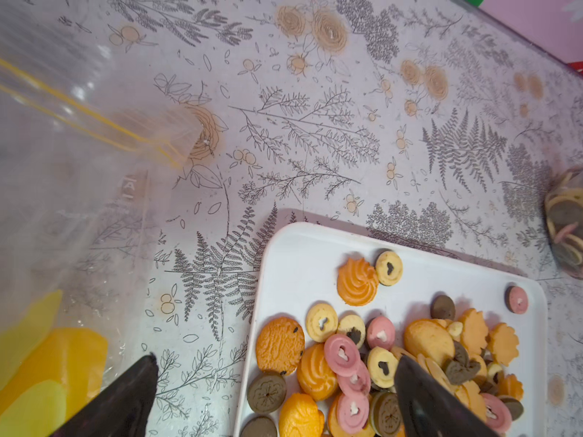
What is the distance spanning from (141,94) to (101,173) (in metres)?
0.06

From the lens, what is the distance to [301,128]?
0.23 metres

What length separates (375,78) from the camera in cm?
26.9

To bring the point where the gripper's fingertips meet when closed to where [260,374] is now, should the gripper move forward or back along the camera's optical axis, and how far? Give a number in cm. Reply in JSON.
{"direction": "forward", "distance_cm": 8.7}

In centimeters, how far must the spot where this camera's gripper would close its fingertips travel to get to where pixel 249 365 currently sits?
9.7

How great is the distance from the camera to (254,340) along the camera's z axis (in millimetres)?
185

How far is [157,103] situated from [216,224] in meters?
0.10

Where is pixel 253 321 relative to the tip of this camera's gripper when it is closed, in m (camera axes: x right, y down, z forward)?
(-0.023, 0.017, 0.083)

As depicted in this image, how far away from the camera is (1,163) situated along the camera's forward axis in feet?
0.46

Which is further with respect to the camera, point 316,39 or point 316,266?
point 316,39

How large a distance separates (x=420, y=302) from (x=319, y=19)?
0.937 feet

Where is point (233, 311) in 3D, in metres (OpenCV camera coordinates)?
(-0.046, 0.068, 0.184)

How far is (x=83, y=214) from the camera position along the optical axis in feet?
0.51

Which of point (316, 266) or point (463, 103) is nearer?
point (316, 266)

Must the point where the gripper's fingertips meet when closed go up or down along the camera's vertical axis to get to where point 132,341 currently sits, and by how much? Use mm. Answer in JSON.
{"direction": "down", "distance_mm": 24}

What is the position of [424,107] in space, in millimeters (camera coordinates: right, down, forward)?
(151, -118, 293)

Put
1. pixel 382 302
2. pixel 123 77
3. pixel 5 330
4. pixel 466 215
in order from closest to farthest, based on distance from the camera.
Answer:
pixel 5 330, pixel 123 77, pixel 382 302, pixel 466 215

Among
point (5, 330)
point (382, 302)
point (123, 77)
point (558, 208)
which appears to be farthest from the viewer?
point (558, 208)

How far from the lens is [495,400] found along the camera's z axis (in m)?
0.25

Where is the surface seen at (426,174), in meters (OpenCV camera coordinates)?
(0.149, -0.045, 0.283)

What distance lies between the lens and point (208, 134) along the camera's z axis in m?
0.19

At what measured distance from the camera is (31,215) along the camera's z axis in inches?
5.67

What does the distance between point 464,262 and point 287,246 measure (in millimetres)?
208

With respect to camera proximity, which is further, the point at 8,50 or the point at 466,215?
the point at 466,215

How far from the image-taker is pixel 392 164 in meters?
0.27

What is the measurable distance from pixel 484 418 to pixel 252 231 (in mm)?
282

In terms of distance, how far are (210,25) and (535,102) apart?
1.514ft
